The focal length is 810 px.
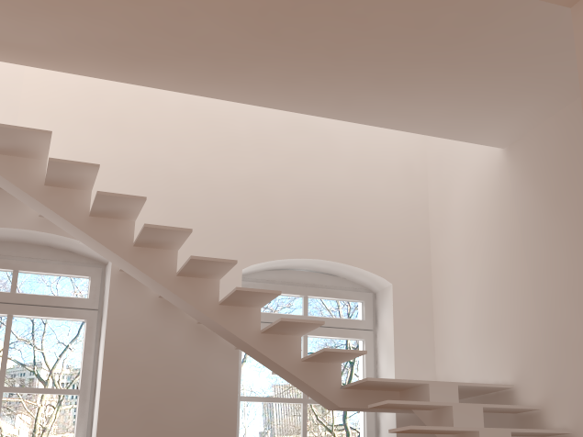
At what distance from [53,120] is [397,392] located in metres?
3.27

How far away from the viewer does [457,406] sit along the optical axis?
5087mm

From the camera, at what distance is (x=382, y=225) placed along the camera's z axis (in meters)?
6.95

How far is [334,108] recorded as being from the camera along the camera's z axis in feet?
18.1

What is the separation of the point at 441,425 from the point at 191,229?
2.03 meters

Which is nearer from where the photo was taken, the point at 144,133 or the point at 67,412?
the point at 144,133

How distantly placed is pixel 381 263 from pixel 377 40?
259cm

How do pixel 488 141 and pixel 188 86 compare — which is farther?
pixel 488 141

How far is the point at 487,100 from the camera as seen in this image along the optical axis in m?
5.35

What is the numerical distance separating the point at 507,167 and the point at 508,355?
1.40m

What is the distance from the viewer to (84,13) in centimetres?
450

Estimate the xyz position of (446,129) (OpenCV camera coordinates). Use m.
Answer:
(1.12, -0.64, 5.79)

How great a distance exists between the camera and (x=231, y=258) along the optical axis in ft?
21.1

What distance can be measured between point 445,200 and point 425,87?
1868mm

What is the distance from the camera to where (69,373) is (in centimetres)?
779

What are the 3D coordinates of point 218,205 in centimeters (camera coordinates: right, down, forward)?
(-58, -11, 652)

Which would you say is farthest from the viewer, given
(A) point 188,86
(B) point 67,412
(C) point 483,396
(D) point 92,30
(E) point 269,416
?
(E) point 269,416

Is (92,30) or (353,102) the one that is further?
(353,102)

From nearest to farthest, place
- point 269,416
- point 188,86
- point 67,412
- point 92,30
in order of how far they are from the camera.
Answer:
1. point 92,30
2. point 188,86
3. point 67,412
4. point 269,416

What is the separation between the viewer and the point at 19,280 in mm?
7908

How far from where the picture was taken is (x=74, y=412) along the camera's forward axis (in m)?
7.71

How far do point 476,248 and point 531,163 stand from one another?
888mm

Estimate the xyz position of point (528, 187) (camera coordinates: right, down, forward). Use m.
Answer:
(1.69, -0.22, 5.72)
